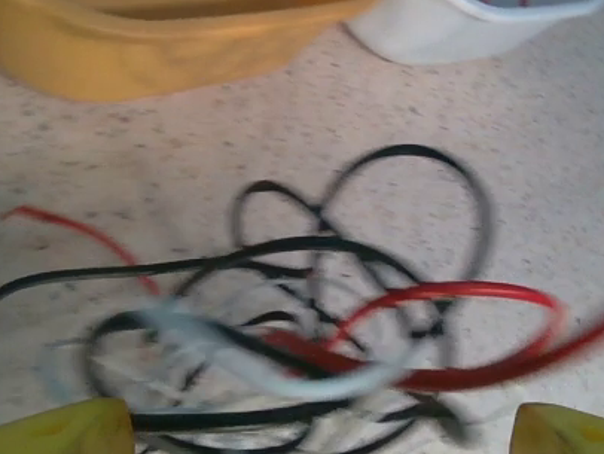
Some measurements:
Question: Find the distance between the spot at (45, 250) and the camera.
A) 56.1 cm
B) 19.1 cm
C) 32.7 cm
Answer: B

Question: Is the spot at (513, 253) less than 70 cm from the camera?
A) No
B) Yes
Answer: B

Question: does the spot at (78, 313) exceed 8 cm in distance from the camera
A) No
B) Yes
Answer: B

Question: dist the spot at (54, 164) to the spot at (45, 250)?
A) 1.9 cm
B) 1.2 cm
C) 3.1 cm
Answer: C

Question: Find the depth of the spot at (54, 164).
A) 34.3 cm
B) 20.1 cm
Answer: B

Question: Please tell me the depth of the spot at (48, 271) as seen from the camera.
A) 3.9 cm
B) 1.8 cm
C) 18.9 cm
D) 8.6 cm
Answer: C

